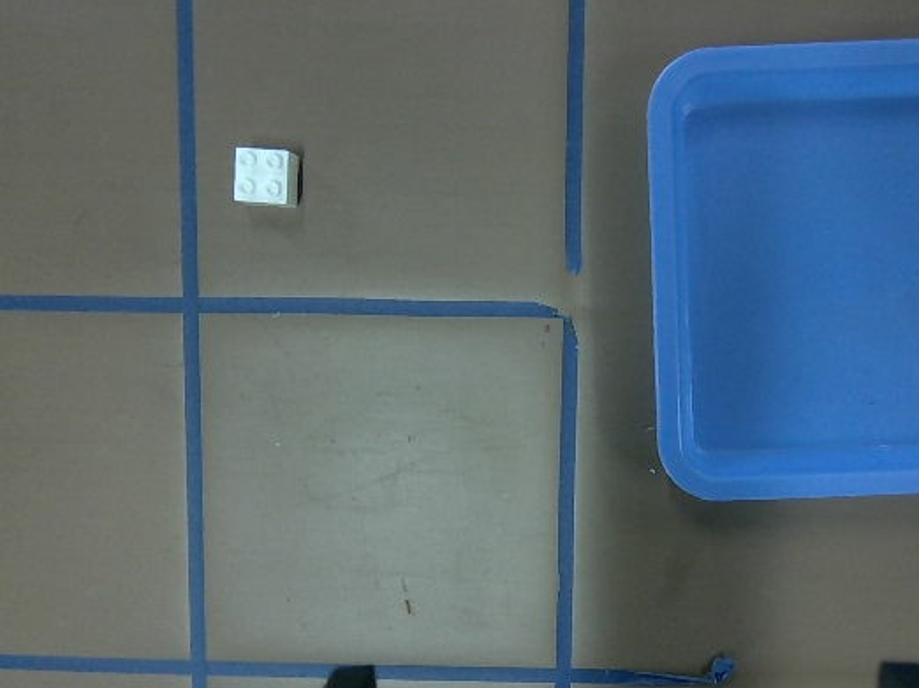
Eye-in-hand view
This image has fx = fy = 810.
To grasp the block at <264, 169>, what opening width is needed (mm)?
Roughly 36 mm.

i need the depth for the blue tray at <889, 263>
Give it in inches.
Estimated at 20.0 in.

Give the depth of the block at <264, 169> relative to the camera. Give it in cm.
49.3 cm from the camera.

